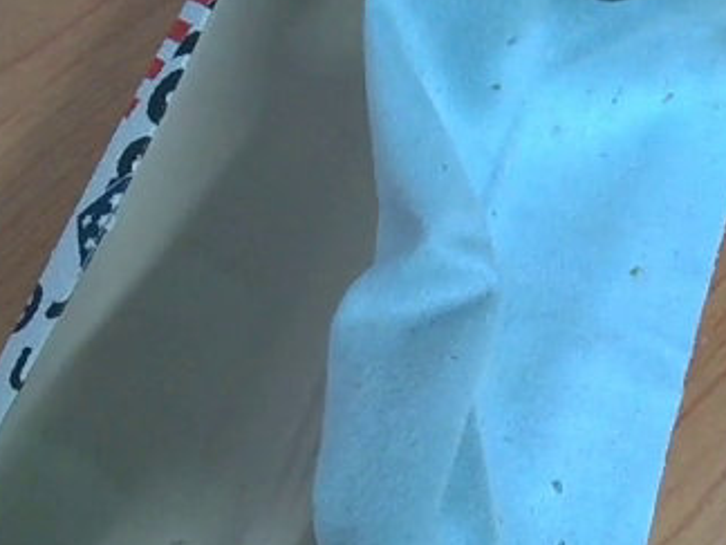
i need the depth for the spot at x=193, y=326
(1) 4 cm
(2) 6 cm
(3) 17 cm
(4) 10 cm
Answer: 3
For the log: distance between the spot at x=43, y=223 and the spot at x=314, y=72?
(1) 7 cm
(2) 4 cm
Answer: 1
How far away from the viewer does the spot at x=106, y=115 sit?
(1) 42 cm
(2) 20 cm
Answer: 2
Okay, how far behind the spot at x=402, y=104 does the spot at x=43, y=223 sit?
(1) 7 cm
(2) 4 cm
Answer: 1
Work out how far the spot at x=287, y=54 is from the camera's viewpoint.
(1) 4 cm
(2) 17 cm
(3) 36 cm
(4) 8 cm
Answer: 2
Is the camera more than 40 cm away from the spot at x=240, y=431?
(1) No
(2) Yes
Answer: 1
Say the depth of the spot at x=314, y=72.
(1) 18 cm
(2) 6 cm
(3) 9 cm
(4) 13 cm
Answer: 1
